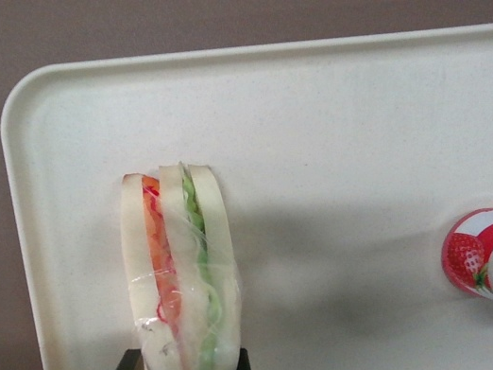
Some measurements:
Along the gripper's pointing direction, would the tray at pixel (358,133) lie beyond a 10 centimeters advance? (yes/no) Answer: No.
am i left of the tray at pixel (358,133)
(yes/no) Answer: Yes.
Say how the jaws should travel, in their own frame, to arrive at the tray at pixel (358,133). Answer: Right 92 millimeters / up 98 millimeters / forward 48 millimeters.
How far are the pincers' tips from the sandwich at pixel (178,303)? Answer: 34 millimeters.
